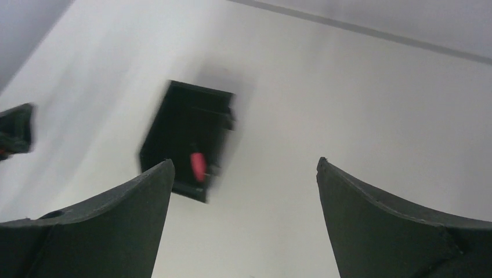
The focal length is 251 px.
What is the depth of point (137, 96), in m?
0.503
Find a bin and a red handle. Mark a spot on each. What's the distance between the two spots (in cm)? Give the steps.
Bin: at (200, 90), depth: about 41.2 cm
Red handle: at (198, 166), depth: about 41.9 cm
Offset in the image plane: about 12.6 cm
Depth offset = 41.9 - 41.2 = 0.7 cm
Distance = sqrt(offset in the image plane^2 + depth offset^2) = sqrt(12.6^2 + 0.7^2) = 12.6 cm
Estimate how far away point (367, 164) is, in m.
0.428
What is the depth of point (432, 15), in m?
0.461
